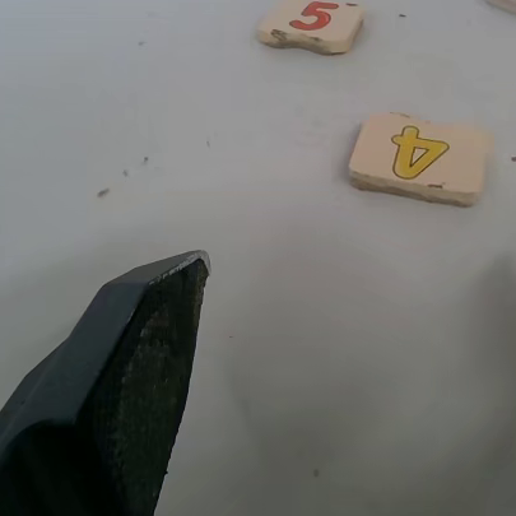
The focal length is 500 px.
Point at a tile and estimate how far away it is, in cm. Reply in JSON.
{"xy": [409, 157], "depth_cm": 13.3}
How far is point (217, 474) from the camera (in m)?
0.089
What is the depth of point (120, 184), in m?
0.138
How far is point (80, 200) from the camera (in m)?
0.134
